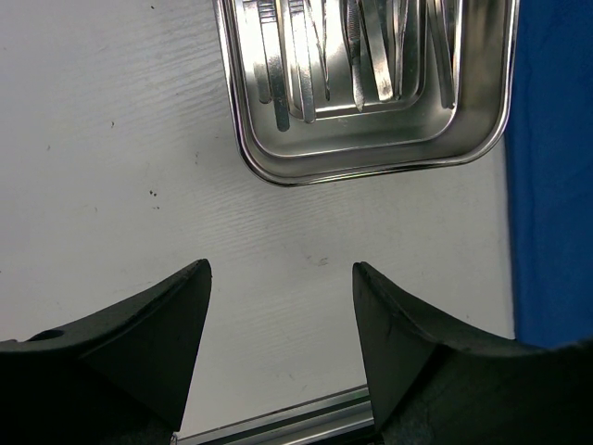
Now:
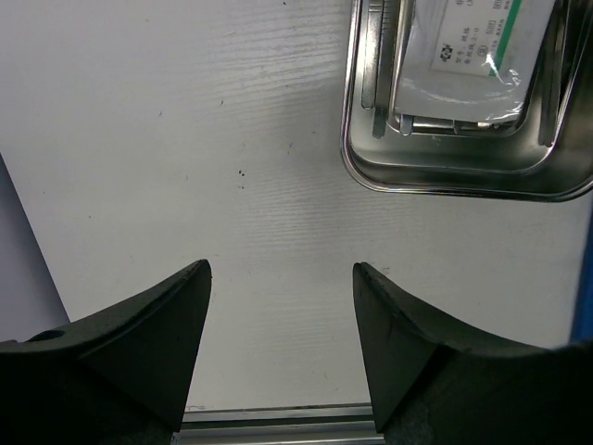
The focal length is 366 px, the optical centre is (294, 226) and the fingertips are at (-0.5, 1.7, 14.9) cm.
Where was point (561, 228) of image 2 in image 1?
[482, 184]
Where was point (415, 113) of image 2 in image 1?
[315, 98]
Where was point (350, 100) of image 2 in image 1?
[240, 100]
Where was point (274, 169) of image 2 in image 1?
[186, 182]
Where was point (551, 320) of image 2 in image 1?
[492, 276]
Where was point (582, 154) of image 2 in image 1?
[482, 110]
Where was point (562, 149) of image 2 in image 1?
[465, 109]
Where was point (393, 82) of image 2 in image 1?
[286, 71]
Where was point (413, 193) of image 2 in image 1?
[333, 180]
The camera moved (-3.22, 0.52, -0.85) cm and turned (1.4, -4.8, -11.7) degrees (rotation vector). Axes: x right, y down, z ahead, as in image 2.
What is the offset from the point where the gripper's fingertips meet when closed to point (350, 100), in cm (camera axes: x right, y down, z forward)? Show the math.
Same point in image 1: (240, 100)
Lens distortion: small
Corrected for the turn = (240, 100) rotated by (-1.4, 4.8, 11.7) degrees = (296, 105)
Disparity in x = 296 − 350 = -54 px
Pixels from centre = 296 − 294 = 2 px
Depth = (focal length × move right − pixels from centre × move ahead) / disparity = (366 × (-3.22) − 2 × (-0.85)) / (-54) = (-1178.52 − (-1.7)) / (-54) = -1176.82 / (-54) = 21.8 cm
Right of the camera = (x − centre x) × depth / focal length = (350 − 294) × 21.8 / 366 = 3.3 cm
Down from the camera = (y − centre y) × depth / focal length = (100 − 226) × 21.8 / 366 = -7.5 cm
Offset = (right, down, depth) − fingertips = (3.3, -7.5, 21.8) − (-0.5, 1.7, 14.9) = (3.8, -9.2, 6.9) cm
Between the fingers? no
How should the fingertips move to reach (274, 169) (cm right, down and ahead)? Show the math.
Same point in image 1: (186, 182)
Lens distortion: small
Corrected for the turn = (186, 182) rotated by (-1.4, 4.8, 11.7) degrees = (229, 174)
Disparity in x = 229 − 274 = -45 px
Pixels from centre = 229 − 294 = -65 px
Depth = (focal length × move right − pixels from centre × move ahead) / disparity = (366 × (-3.22) − (-65) × (-0.85)) / (-45) = (-1178.52 − 55.25) / (-45) = -1233.77 / (-45) = 27.4 cm
Right of the camera = (x − centre x) × depth / focal length = (274 − 294) × 27.4 / 366 = -1.5 cm
Down from the camera = (y − centre y) × depth / focal length = (169 − 226) × 27.4 / 366 = -4.3 cm
Offset = (right, down, depth) − fingertips = (-1.5, -4.3, 27.4) − (-0.5, 1.7, 14.9) = (-1.0, -6.0, 12.5) cm
Between the fingers? no
